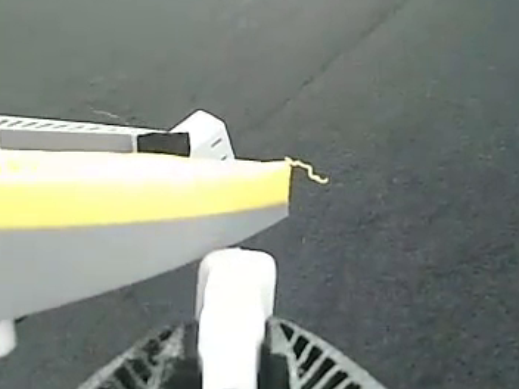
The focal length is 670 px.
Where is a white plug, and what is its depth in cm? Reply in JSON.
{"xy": [232, 311], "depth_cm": 12.8}
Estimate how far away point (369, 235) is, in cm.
30.4
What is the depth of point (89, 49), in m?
0.475
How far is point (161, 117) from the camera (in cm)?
40.1
